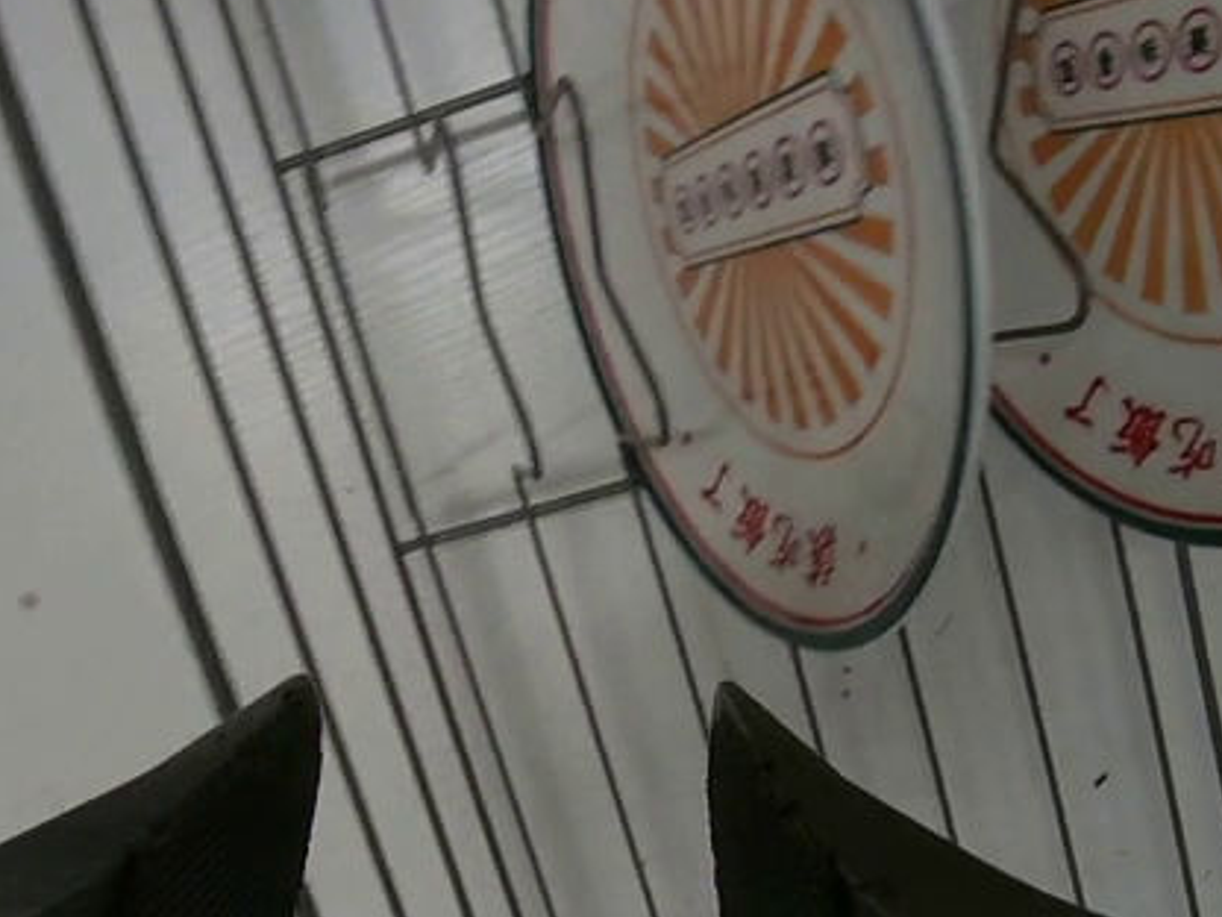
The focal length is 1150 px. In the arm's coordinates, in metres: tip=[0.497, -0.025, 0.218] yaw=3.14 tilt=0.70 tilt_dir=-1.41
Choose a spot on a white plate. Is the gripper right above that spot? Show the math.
White plate: pixel (776, 263)
Spot straight below the gripper: (631, 508)
Error right in the image ≈ 0.036 m
Error up in the image ≈ 0.064 m
Image right, in the arm's axes = (cos(yaw), sin(yaw)) = (cos(3.14), sin(3.14)) = (-1.000, 0.002)
Image up, in the arm's axes = (-sin(yaw), cos(yaw)) = (-0.002, -1.000)
Move = error right × image right + error up × image up = 0.036 × (-1.000, 0.002) + 0.064 × (-0.002, -1.000) = (-0.036, -0.064) m
Goal = tip + move = (0.497, -0.025) + (-0.036, -0.064) = (0.461, -0.089) m
Distance to move = √((-0.036)² + (-0.064)²) = 0.073 m
Lined up (within 0.02 m)? 0.073 ≥ 0.02, so no
